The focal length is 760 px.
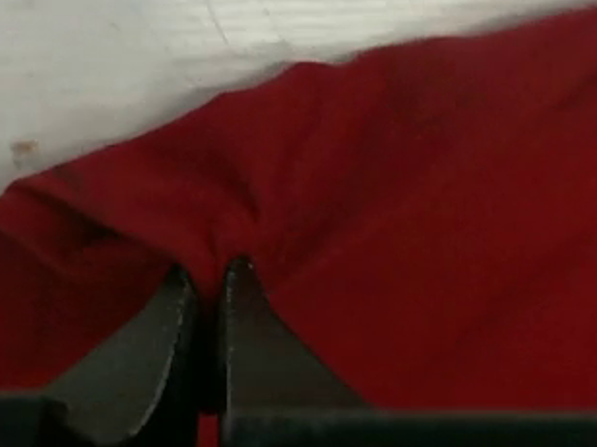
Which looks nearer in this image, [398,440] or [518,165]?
[398,440]

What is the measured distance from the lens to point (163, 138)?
6.10 inches

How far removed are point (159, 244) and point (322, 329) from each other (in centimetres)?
4.4

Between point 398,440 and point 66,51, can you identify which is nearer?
point 398,440

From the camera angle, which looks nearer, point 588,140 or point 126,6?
point 126,6

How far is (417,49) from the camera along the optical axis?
0.168 m

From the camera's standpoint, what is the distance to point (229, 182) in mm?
156

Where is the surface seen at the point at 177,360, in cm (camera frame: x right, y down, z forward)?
(-1.5, 1.7, 9.6)

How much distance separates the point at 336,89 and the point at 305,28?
0.017m

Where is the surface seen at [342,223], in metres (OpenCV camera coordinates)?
(0.009, 0.000, 0.167)

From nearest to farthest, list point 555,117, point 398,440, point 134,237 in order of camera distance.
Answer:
point 398,440, point 134,237, point 555,117

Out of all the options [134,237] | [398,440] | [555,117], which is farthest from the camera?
[555,117]

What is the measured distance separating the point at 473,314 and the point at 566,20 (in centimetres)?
7.1

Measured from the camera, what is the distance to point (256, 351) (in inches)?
3.93

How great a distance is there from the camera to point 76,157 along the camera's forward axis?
0.161m

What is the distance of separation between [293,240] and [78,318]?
5.0cm

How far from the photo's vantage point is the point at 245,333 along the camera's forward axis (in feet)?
0.349

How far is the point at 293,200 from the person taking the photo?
161mm

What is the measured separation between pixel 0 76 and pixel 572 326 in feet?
0.473

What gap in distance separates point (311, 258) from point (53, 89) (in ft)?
0.218

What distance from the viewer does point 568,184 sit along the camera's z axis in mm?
181

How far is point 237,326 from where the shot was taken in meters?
0.109

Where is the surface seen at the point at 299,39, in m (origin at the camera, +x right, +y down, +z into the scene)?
(0.000, -0.041, 0.167)
